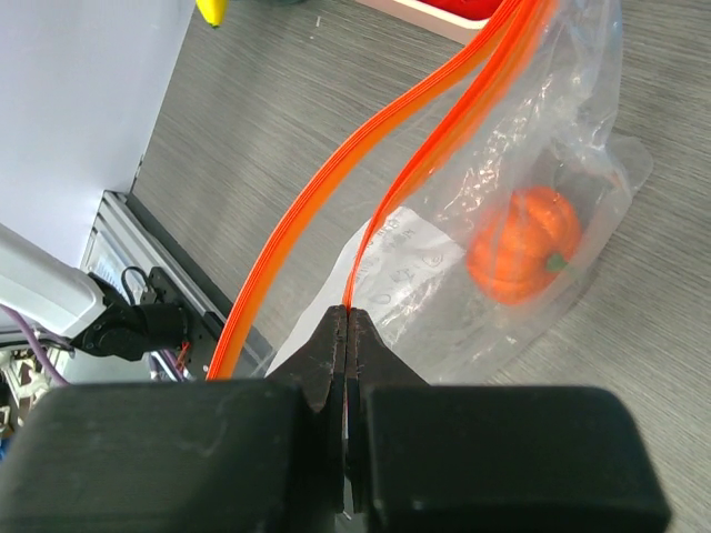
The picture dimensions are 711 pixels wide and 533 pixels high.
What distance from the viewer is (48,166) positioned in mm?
655

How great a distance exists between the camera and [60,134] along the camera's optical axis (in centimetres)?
64.3

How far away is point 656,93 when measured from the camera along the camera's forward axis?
289 millimetres

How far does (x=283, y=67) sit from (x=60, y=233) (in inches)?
19.96

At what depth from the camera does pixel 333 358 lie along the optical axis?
9.7 cm

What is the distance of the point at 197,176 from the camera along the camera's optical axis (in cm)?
58.5

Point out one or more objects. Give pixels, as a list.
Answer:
- orange toy fruit [524, 243]
- clear zip-top bag [522, 189]
- orange-red zipper [428, 146]

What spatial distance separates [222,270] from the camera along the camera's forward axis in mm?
550

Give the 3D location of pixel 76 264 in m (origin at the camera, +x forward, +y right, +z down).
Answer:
(0.775, -0.506, -0.002)

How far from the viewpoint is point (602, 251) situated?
305 millimetres

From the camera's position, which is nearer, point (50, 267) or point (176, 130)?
point (50, 267)

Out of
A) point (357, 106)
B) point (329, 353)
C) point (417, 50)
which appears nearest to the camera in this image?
point (329, 353)

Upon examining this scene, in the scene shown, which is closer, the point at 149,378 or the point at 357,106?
the point at 357,106

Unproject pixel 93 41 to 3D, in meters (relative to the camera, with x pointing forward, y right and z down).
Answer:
(0.603, -0.369, -0.315)

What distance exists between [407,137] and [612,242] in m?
0.193

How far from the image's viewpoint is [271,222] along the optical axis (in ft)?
1.641

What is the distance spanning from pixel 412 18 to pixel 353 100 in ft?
0.324
